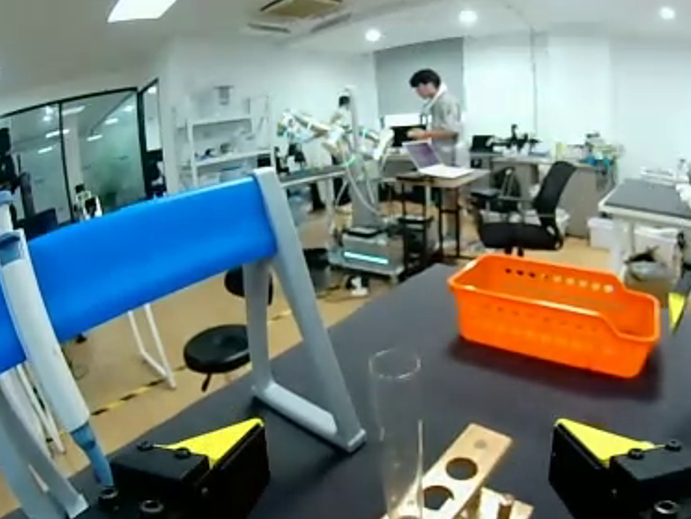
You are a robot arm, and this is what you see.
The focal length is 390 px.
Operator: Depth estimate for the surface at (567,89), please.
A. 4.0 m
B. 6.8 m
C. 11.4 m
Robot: A.
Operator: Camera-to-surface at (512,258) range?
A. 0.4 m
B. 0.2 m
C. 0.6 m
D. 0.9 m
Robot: C.
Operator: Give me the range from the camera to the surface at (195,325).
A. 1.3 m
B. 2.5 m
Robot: B.
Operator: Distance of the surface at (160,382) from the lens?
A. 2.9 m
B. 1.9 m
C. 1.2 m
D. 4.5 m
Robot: B.
